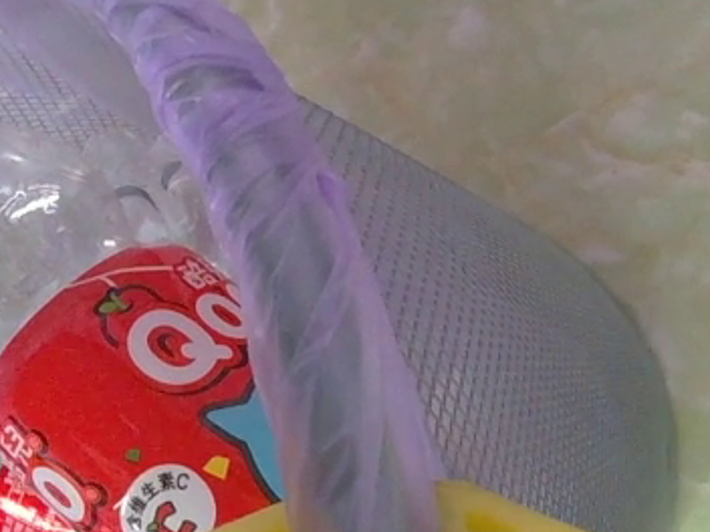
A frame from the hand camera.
(1) Say the depth of pixel (349, 422). I need it in centimeters. Round it. Number only.
Solution: 8
(2) What's the depth of pixel (134, 347) in this frame in centimeters? Round it. Number only.
Solution: 16
(3) Which lies at the greater depth: the red-labelled bottle @ (113, 400) or pixel (394, 75)?
Solution: pixel (394, 75)
